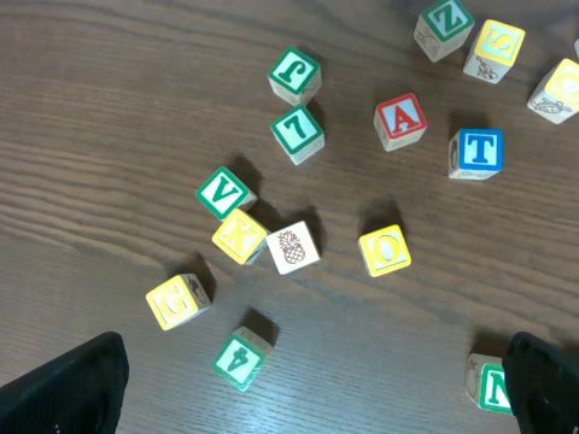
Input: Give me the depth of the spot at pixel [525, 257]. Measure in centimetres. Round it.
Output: Looks like 29 centimetres.
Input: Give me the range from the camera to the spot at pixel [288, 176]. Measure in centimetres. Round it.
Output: Its depth is about 32 centimetres.
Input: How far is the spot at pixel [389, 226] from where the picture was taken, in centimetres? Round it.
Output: Roughly 27 centimetres.
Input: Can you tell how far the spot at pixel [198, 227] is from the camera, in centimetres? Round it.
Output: Approximately 32 centimetres.
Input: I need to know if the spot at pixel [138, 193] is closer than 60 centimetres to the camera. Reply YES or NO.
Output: YES.
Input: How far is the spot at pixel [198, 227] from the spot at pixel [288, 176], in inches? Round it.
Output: Best guess: 3 inches.
